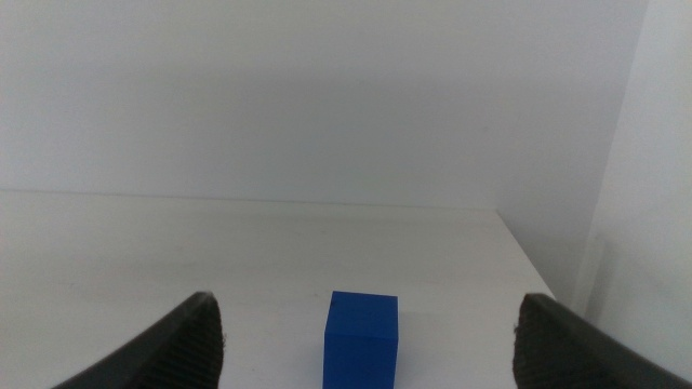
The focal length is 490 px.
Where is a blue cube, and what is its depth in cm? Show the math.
Pixel: (362, 337)
Endpoints: (325, 339), (397, 344)
Size in the image = √((397 − 325)² + (344 − 339)²) = 72 px
True size ≈ 4.8 cm
Distance from the camera = focal length × true size ÷ size in the image = 490 × 4.8 ÷ 72 = 32.7 cm
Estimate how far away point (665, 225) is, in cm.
52.3
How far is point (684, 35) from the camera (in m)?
0.499
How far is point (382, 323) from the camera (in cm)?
33.7
